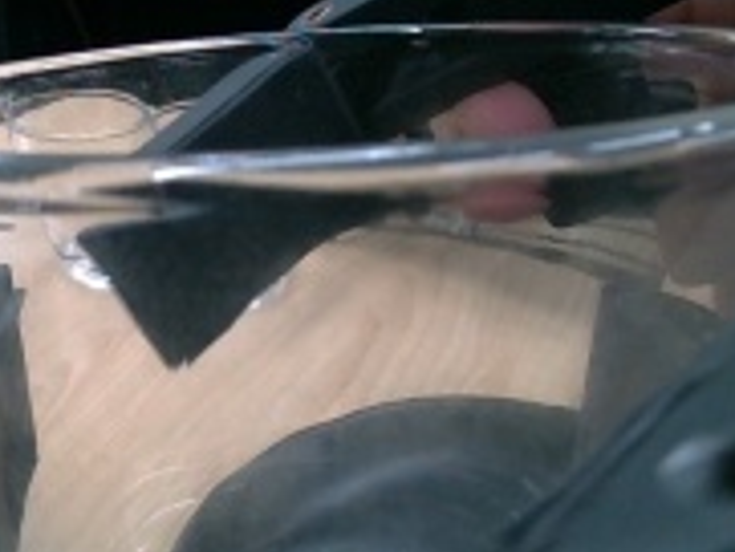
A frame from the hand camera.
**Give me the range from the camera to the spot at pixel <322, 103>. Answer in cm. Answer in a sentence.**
In this image, the depth of the spot at pixel <322, 103> is roughly 10.8 cm.

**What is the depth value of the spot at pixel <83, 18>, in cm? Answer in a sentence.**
In camera coordinates, the spot at pixel <83, 18> has a depth of 152.5 cm.

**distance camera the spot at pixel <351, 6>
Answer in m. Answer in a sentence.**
Along the camera's viewing axis, the spot at pixel <351, 6> is 0.110 m out.

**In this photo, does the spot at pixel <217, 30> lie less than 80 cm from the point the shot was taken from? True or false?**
False.

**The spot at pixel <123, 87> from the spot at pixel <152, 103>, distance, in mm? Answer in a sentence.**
The spot at pixel <123, 87> and the spot at pixel <152, 103> sit about 4 mm from each other.

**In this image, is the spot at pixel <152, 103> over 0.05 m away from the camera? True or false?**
True.

